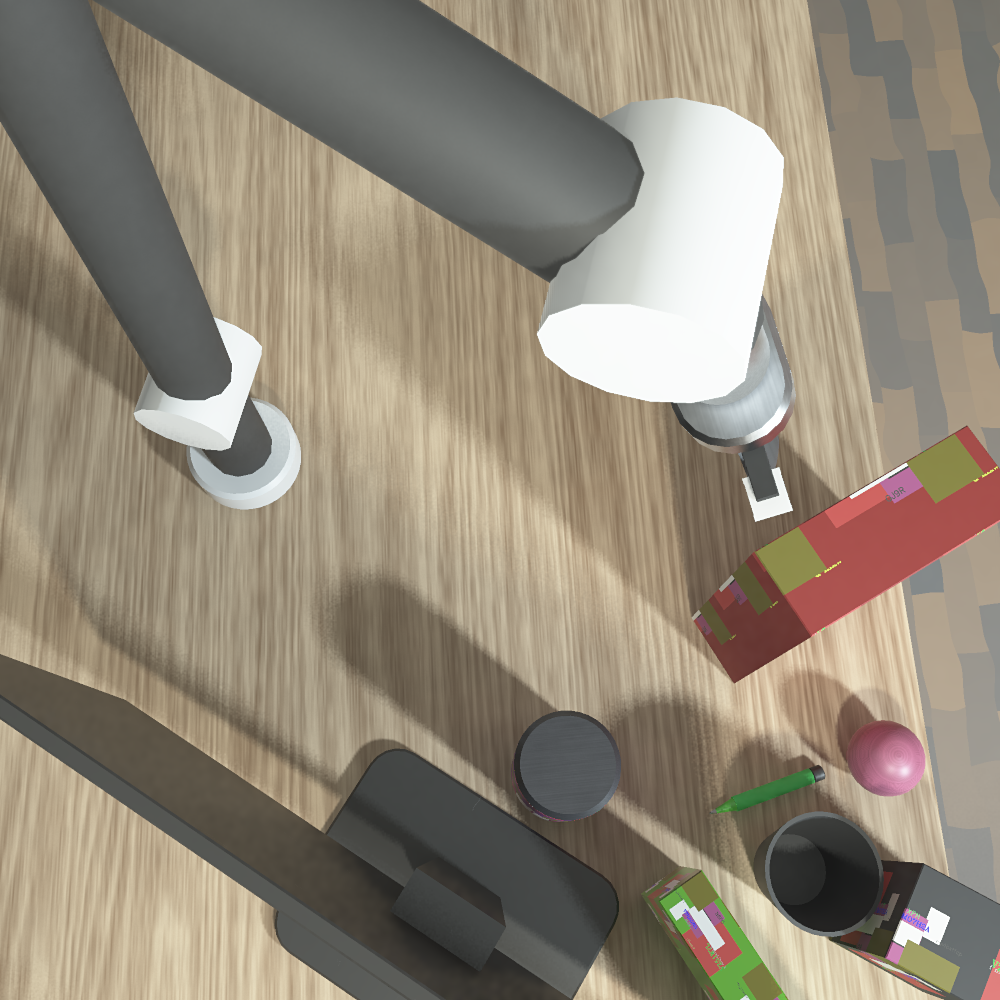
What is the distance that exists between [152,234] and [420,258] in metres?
0.47

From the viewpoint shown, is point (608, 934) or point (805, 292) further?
point (805, 292)

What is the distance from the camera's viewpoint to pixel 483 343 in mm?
966

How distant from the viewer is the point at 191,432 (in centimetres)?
76.0

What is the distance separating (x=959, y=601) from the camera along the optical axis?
5.901 feet

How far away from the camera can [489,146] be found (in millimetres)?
329

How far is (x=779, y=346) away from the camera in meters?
0.49

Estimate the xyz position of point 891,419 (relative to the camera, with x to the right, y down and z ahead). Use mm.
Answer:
(673, -138, 1890)

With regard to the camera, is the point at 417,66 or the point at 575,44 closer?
the point at 417,66

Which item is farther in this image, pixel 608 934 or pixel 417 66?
pixel 608 934

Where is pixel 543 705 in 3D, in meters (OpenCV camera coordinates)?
(0.035, 0.163, 0.875)

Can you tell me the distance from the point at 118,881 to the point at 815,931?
0.51m

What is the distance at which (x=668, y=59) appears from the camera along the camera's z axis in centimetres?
105.4

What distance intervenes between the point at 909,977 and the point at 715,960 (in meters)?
0.14

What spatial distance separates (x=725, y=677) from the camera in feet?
2.90

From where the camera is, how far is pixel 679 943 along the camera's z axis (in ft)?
2.56

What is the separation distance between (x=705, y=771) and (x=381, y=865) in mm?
260
